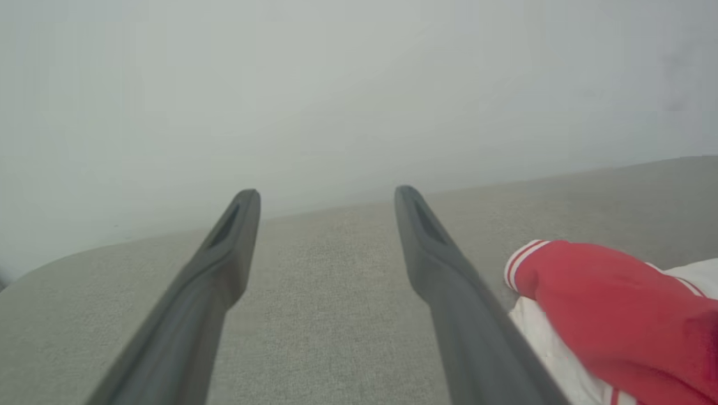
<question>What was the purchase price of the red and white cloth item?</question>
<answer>Cannot be determined from the photo.</answer>
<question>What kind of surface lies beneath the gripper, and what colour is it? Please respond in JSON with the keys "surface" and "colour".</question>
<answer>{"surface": "fabric-covered", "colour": "grey"}</answer>
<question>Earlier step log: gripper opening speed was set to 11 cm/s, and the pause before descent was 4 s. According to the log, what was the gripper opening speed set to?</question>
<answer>The gripper opening speed was set to 11 cm/s.</answer>
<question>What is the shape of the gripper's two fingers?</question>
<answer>Long and tapering towards the tips.</answer>
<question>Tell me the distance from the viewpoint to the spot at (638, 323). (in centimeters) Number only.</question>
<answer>20.7</answer>
